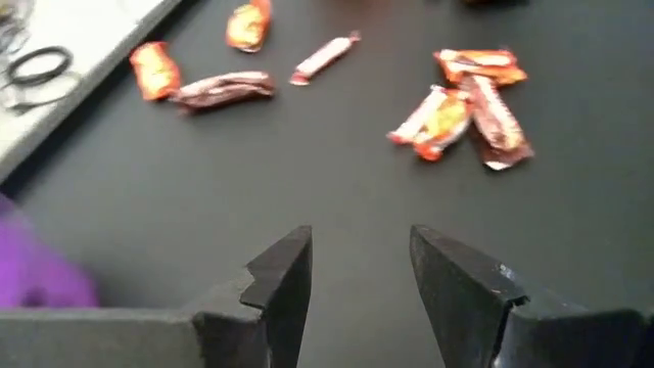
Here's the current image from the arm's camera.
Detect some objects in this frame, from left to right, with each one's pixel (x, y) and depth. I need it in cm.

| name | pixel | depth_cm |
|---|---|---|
| purple object | [32, 274] | 18.2 |
| black hair tie | [63, 64] | 173.0 |
| orange candy wrapper | [157, 76] | 34.2 |
| brown candy bar | [219, 91] | 32.2 |
| orange candy wrapper | [247, 27] | 36.9 |
| orange candy wrapper | [444, 127] | 28.0 |
| orange candy wrapper | [501, 65] | 31.3 |
| brown candy bar | [503, 143] | 27.3 |

